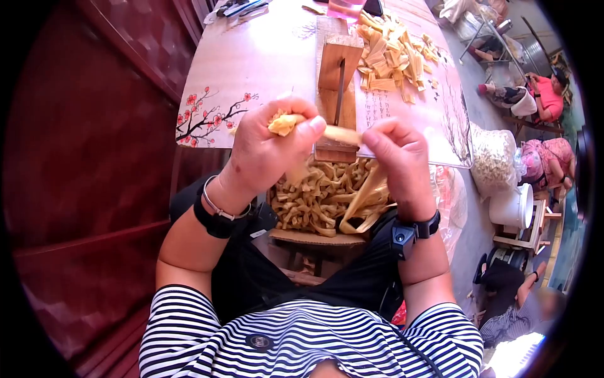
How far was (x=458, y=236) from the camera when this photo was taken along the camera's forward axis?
49.7cm

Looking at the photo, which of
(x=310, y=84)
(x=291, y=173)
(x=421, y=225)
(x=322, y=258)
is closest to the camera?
(x=291, y=173)

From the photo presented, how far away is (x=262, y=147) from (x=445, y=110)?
1.285ft

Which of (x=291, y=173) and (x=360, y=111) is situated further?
(x=360, y=111)

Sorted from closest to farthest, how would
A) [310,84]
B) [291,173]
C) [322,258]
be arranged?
[291,173]
[310,84]
[322,258]

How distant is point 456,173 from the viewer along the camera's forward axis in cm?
48.7

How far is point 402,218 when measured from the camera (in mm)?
230

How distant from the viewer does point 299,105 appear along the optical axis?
17.0 centimetres

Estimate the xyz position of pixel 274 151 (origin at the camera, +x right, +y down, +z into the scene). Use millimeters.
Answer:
(-18, -20, 160)

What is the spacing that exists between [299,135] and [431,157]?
0.922 ft

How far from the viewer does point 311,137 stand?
0.17 m

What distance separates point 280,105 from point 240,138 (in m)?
0.05

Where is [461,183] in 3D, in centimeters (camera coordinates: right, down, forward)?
(57.3, 2.9, 48.6)

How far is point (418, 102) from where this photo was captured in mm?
298

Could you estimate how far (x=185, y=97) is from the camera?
278mm

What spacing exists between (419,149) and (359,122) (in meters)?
0.12

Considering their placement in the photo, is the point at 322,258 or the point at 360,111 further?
the point at 322,258

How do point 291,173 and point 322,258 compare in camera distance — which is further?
point 322,258

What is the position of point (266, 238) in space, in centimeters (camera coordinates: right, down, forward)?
(-11.8, 24.7, 73.1)

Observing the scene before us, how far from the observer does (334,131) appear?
0.651 feet

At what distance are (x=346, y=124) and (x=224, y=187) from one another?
7.26 inches

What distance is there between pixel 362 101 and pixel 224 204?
258 millimetres

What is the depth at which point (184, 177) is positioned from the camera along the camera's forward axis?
44.5cm
